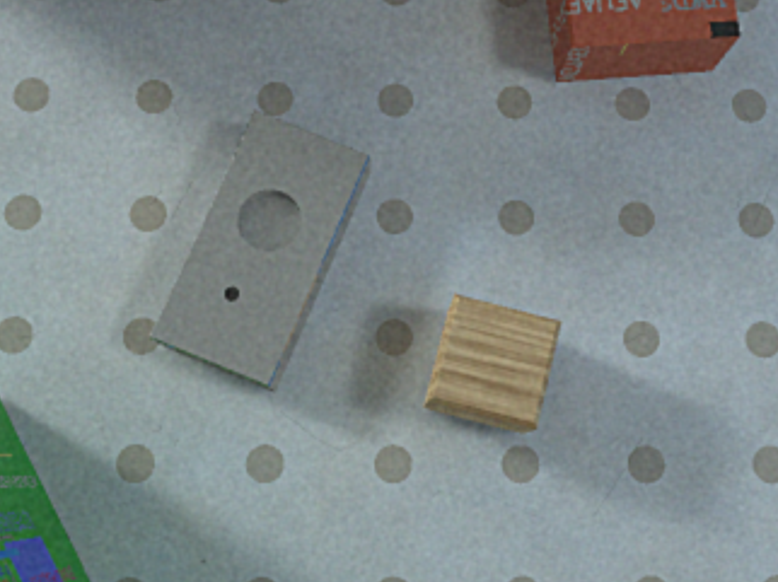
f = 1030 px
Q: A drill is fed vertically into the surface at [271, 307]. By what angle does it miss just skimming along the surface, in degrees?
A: 90
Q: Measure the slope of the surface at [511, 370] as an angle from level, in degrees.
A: 0
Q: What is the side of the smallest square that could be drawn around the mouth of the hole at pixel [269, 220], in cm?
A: 1.7
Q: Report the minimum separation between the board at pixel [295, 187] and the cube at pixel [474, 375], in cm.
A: 3.5
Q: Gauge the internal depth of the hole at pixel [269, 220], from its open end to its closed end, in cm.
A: 0.6
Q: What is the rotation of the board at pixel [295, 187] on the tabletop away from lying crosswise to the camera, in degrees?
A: 68
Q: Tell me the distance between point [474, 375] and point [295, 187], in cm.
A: 7.1
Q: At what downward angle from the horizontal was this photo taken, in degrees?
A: 80
